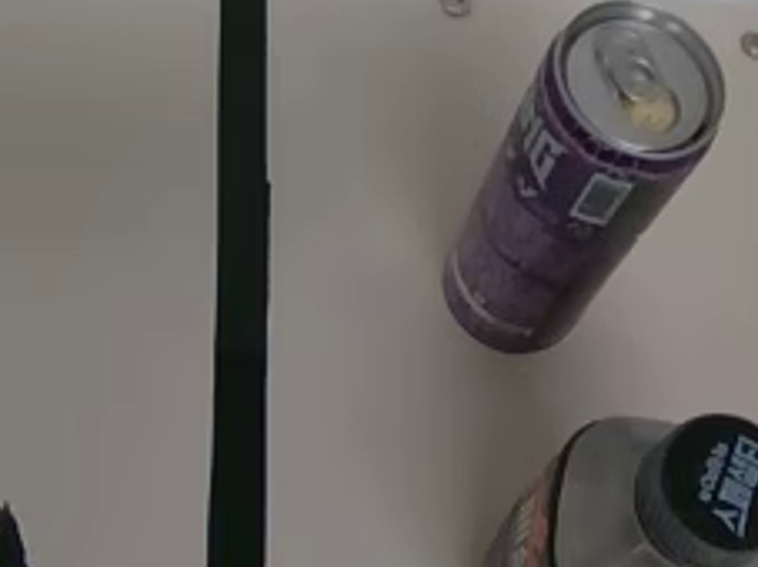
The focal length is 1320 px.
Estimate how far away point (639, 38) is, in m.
0.394
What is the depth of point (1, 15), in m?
0.498
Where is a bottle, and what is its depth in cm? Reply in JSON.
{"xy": [626, 558], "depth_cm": 36.0}
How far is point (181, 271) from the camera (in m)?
0.488
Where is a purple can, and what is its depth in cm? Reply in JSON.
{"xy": [626, 98], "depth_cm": 38.9}
